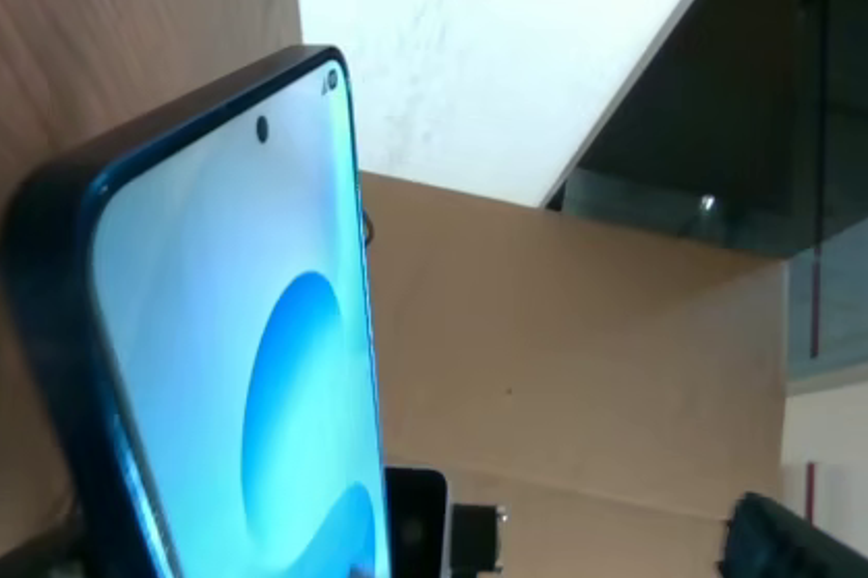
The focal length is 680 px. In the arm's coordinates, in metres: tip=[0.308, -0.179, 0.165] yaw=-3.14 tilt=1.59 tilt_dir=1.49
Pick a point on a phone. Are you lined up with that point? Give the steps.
Phone: pixel (185, 262)
Where the gripper would land if it went straight down: (258, 498)
Error right in the image ≈ 0.037 m, ignoring height (the point only appears left of the landing spot because of the viewpoint)
Error up in the image ≈ 0.003 m
Image right, in the arm's axes = (cos(yaw), sin(yaw)) = (cos(-3.14), sin(-3.14)) = (-1.000, -0.002)
Image up, in the arm's axes = (-sin(yaw), cos(yaw)) = (0.002, -1.000)
Move = error right × image right + error up × image up = 0.037 × (-1.000, -0.002) + 0.003 × (0.002, -1.000) = (-0.037, -0.003) m
Goal = tip + move = (0.308, -0.179) + (-0.037, -0.003) = (0.271, -0.182) m
Length of the move = √((-0.037)² + (-0.003)²) = 0.037 m
Lined up (within 0.02 m)? 0.037 ≥ 0.02, so no
